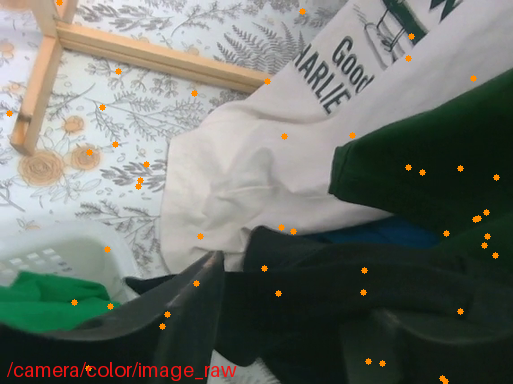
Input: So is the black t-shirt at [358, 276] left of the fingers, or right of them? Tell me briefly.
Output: Compared with the jaws, the black t-shirt at [358, 276] is off to the right.
